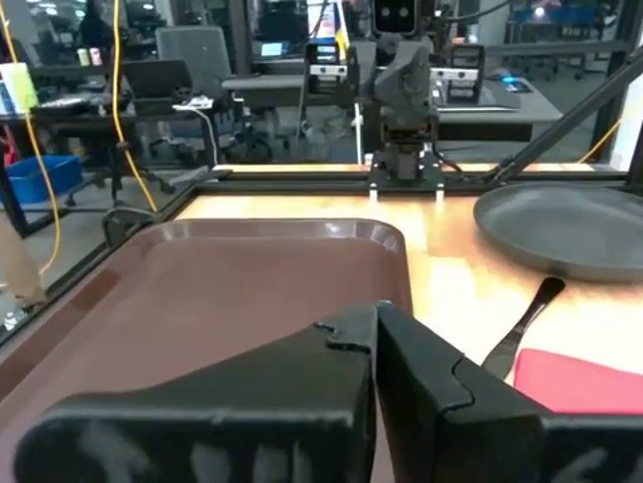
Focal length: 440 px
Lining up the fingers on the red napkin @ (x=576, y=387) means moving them 18 centimetres to the right and 16 centimetres down.
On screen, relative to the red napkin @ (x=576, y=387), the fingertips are higher.
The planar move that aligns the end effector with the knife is 14 centimetres to the right and 16 centimetres down.
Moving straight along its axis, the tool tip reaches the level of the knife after 22 centimetres.
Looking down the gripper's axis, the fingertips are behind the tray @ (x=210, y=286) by 36 centimetres.
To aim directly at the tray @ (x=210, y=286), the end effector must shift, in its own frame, down.
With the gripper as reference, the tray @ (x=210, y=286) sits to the left.
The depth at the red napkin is 33 centimetres.
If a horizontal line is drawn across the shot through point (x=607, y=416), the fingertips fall above it.
